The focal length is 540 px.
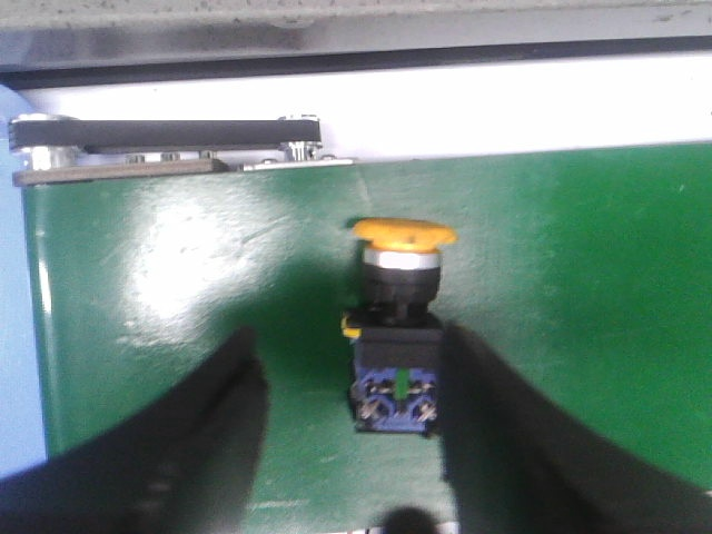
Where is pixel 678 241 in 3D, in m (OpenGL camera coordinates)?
(0.131, 0.000, -0.225)

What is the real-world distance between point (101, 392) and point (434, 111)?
186mm

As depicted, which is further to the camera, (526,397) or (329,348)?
(329,348)

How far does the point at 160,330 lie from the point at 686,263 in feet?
0.70

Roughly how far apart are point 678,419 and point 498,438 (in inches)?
7.15

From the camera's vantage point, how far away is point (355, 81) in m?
0.25

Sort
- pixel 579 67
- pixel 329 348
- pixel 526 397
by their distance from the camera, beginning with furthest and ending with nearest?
pixel 579 67
pixel 329 348
pixel 526 397

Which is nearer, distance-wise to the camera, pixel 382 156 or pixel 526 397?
pixel 526 397

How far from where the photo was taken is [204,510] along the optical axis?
0.08 m

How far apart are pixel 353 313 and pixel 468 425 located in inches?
4.36

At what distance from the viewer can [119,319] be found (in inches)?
8.41

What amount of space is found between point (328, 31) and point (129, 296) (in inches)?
5.00

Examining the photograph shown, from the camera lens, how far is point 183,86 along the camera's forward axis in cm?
24.2

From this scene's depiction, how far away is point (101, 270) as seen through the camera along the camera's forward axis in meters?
0.21

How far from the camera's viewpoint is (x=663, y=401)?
22.6 cm

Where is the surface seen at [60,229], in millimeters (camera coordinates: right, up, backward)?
(-114, 5, -211)

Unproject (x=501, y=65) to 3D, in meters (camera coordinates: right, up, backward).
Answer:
(0.067, 0.082, -0.255)

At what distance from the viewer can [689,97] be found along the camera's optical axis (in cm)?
26.1

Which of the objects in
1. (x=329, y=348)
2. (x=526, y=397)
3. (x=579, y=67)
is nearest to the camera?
(x=526, y=397)

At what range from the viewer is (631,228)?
223mm

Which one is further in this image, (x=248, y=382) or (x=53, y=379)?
(x=53, y=379)

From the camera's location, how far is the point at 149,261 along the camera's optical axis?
0.21m

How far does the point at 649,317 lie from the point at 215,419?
0.647 ft
